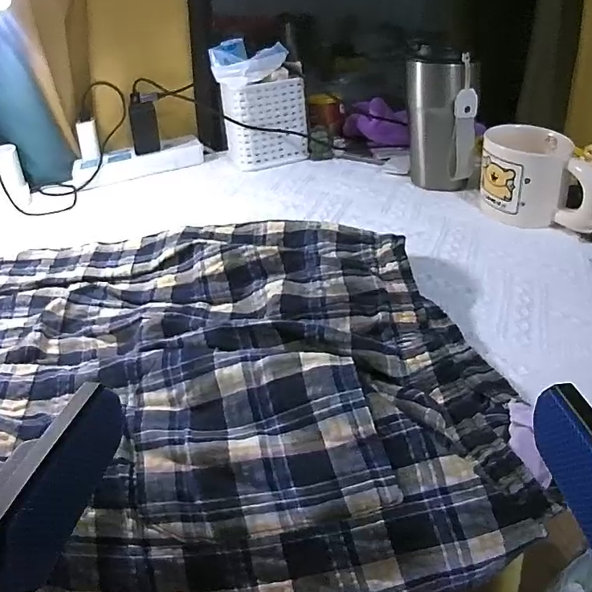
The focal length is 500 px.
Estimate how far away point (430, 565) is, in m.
0.188
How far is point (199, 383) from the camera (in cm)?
25.9
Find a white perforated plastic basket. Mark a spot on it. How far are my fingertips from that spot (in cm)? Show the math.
Where the fingertips would meet: at (338, 379), depth: about 12.9 cm
White perforated plastic basket: at (272, 104), depth: about 60.0 cm
Ahead = object depth - fingertip depth = 60.0 - 12.9 = 47.1 cm
Right of the fingertips: about -7.8 cm
Down from the fingertips: about -20.9 cm
Distance = sqrt(ahead^2 + right^2 + down^2) = sqrt(47.1^2 + (-7.8)^2 + (-20.9)^2) = 52.1 cm
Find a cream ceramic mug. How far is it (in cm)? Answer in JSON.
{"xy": [526, 163], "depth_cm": 44.9}
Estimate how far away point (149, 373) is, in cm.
27.3
